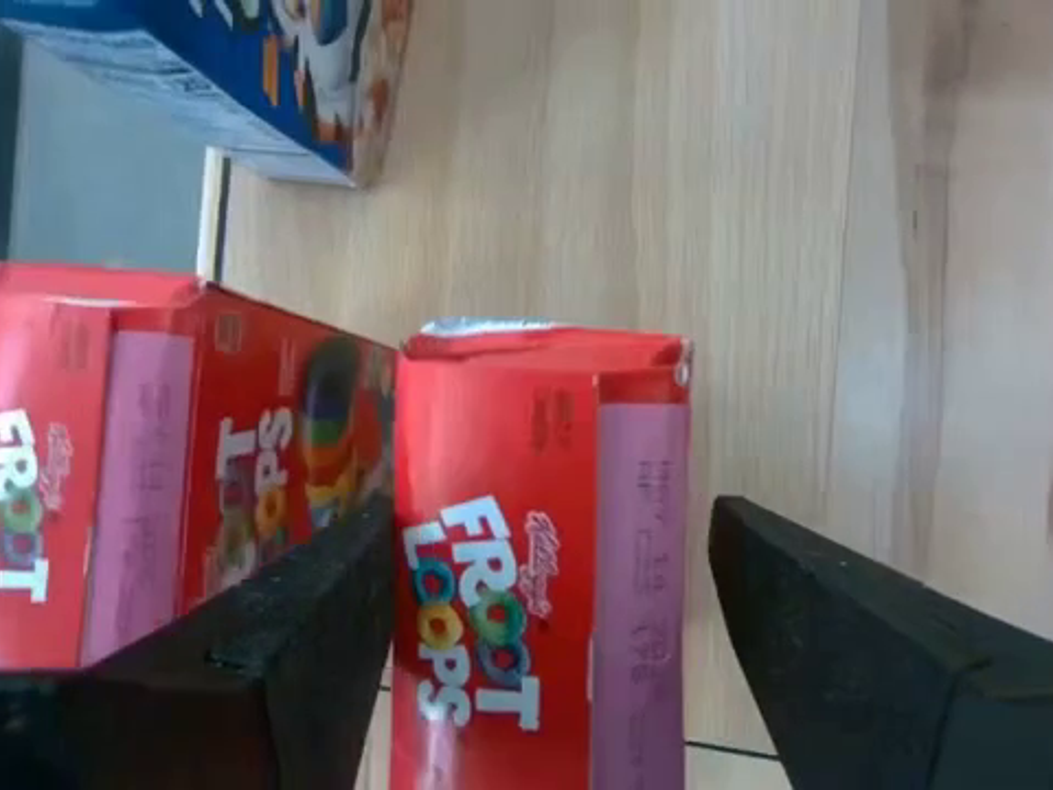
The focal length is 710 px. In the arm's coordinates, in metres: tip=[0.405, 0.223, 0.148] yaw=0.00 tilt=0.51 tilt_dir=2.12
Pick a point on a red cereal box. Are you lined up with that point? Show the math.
Red cereal box: at (542, 415)
Where the gripper would land: (559, 525)
Gap right in the image ~ 0.003 m
Gap up in the image ~ 0.016 m
Image right, in the arm's axes = (cos(yaw), sin(yaw)) = (cos(0.00), sin(0.00)) = (1.000, 0.000)
Image up, in the arm's axes = (-sin(yaw), cos(yaw)) = (0.000, 1.000)
Move = gap right * image right + gap up * image up = 0.003 * (1.000, 0.000) + 0.016 * (0.000, 1.000) = (0.003, 0.016) m
Target = tip + move = (0.405, 0.223) + (0.003, 0.016) = (0.408, 0.239) m
Distance to move = sqrt(0.003**2 + 0.016**2) = 0.016 m
Lined up (within 0.02 m)? 0.016 < 0.02, so yes
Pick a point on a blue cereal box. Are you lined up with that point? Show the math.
Blue cereal box: at (270, 73)
Where the gripper would land: (559, 525)
Gap right in the image ~ -0.073 m
Gap up in the image ~ 0.101 m
Image right, in the arm's axes = (cos(yaw), sin(yaw)) = (cos(0.00), sin(0.00)) = (1.000, 0.000)
Image up, in the arm's axes = (-sin(yaw), cos(yaw)) = (0.000, 1.000)
Move = gap right * image right + gap up * image up = -0.073 * (1.000, 0.000) + 0.101 * (0.000, 1.000) = (-0.073, 0.101) m
Target = tip + move = (0.405, 0.223) + (-0.073, 0.101) = (0.332, 0.324) m
Distance to move = sqrt((-0.073)**2 + 0.101**2) = 0.125 m
Lined up (within 0.02 m)? 0.125 >= 0.02, so no
